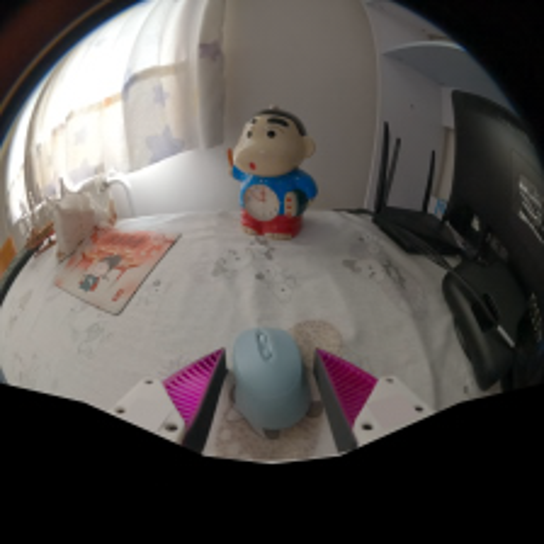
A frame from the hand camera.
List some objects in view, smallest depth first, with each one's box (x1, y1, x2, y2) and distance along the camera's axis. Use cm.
cartoon boy figurine clock: [228, 107, 318, 238]; 25.5 cm
orange mouse pad: [56, 228, 180, 313]; 29.0 cm

